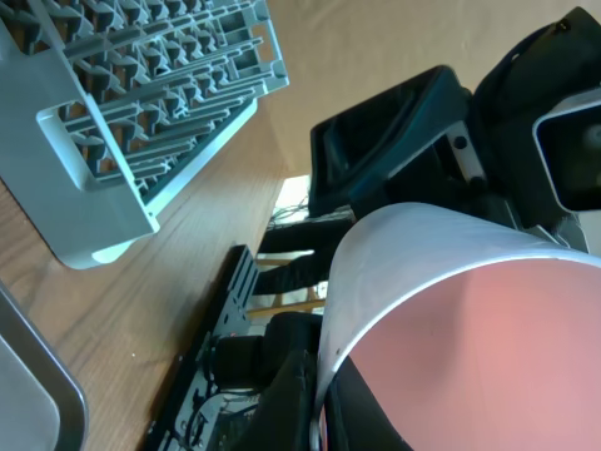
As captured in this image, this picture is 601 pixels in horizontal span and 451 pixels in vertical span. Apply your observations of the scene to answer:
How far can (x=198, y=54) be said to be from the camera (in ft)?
1.93

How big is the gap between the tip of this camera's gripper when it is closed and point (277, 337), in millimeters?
366

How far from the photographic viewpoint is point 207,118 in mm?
512

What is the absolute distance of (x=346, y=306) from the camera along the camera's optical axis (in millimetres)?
93

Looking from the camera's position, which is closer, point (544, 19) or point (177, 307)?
point (177, 307)

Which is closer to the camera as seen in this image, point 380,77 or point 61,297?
point 61,297

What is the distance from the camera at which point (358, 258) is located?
4.48 inches

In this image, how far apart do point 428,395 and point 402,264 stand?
0.07 m

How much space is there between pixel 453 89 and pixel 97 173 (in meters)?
0.26

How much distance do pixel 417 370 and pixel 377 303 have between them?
0.07 m

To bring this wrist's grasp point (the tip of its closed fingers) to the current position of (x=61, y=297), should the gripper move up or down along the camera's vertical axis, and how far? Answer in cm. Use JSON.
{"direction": "down", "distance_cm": 2.7}

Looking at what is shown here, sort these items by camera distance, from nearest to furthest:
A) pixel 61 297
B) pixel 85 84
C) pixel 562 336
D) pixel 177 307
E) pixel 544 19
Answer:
pixel 562 336 → pixel 61 297 → pixel 85 84 → pixel 177 307 → pixel 544 19

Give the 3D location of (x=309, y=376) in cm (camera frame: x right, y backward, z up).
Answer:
(0.2, -8.0, -3.0)

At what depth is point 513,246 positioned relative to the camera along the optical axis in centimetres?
7.9

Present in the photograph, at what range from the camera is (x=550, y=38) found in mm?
191

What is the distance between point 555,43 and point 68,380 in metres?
0.40

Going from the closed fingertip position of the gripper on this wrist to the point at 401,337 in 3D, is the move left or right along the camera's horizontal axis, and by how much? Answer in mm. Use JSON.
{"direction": "right", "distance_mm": 34}

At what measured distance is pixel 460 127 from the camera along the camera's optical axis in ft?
0.56

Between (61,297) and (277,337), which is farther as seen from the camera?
(277,337)

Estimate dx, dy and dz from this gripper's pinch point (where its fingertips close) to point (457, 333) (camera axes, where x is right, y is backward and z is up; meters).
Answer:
(0.054, -0.047, -0.005)

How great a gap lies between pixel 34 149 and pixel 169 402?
0.947 feet

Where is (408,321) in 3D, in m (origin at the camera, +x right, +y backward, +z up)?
(0.039, -0.145, -0.034)

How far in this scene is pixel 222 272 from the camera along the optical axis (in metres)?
0.61

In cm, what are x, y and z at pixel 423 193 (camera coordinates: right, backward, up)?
(5.7, -18.7, 1.5)

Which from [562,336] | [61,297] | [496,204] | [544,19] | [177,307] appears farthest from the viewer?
[544,19]

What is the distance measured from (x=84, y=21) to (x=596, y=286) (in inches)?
17.45

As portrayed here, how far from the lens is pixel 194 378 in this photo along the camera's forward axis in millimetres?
462
